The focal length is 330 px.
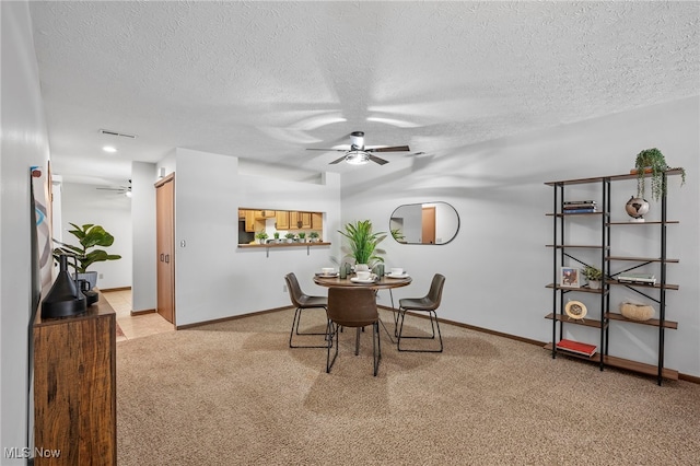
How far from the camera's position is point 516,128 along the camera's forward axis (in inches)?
146

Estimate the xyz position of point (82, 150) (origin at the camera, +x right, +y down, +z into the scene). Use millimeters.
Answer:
(-3640, -1124, 4445)

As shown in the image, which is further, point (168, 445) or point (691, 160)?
point (691, 160)

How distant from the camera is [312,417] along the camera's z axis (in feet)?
7.52

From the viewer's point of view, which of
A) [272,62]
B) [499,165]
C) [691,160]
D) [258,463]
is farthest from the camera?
[499,165]

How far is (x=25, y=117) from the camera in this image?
156 centimetres

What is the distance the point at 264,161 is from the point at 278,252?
149cm

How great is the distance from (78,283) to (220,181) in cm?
316

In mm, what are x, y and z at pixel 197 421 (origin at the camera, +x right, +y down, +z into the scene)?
(-1050, 1299, 2248)

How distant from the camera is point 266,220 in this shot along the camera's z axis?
7391mm

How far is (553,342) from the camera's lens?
3318mm

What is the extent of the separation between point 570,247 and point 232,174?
4413mm

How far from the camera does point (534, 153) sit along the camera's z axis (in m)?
3.79

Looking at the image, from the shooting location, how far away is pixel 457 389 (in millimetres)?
2676

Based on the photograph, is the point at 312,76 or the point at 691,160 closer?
the point at 312,76

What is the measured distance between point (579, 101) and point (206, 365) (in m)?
4.24

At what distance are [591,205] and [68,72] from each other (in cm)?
454

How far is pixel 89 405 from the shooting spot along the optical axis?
1.51m

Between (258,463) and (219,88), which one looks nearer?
(258,463)

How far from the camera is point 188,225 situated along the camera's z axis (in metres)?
4.43

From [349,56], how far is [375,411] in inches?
97.3

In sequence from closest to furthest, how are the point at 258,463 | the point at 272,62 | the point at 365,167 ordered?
the point at 258,463 < the point at 272,62 < the point at 365,167

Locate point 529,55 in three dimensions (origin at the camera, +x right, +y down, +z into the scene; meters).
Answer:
(1.19, -1.18, 2.16)
